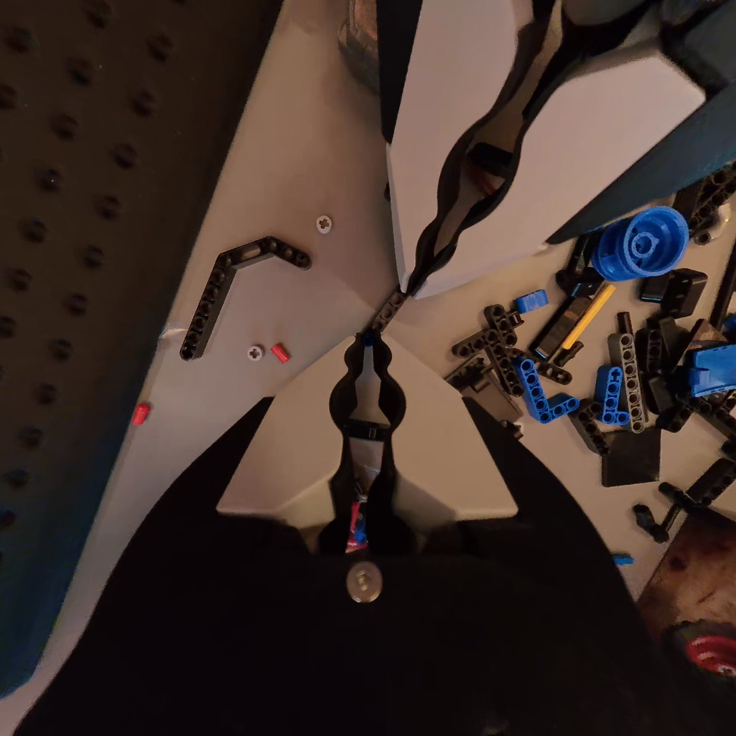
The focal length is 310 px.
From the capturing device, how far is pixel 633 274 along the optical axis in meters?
0.15

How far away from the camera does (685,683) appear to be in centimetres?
15.7

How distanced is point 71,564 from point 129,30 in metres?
0.25

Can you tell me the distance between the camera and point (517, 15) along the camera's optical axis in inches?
2.54

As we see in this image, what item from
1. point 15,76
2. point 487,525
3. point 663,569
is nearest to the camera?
point 487,525

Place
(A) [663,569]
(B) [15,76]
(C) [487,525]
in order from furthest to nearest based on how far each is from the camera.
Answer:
(A) [663,569] > (B) [15,76] > (C) [487,525]

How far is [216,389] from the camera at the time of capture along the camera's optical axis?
161 mm

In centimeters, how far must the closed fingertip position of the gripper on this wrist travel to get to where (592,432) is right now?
13.1

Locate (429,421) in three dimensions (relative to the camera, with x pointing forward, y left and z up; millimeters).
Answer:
(86, -17, -15)

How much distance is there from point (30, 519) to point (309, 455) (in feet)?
0.55

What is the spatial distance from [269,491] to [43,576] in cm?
18.3

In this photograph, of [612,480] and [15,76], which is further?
[612,480]

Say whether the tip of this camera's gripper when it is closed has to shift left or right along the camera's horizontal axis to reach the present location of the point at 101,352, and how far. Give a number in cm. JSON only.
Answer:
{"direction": "left", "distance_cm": 12.0}

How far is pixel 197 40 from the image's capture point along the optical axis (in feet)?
0.40

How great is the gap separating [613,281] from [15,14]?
278 millimetres

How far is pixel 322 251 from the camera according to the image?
0.15 m

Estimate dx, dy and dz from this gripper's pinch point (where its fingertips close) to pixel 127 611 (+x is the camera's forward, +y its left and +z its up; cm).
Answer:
(-10.3, 3.9, -5.3)

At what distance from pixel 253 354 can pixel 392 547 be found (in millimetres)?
129

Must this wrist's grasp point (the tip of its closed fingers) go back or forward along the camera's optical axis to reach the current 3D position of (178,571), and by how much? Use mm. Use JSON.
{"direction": "back", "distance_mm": 99}

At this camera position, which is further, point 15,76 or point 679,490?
point 679,490

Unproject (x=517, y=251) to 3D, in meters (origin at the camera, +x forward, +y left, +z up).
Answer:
(0.099, -0.048, 0.037)

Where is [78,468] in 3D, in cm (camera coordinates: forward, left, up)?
(14.8, 13.9, -4.8)

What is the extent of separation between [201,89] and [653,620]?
354mm

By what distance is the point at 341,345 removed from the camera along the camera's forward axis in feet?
0.40

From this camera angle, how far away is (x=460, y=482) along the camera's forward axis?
0.07 m

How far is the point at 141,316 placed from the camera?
0.14m
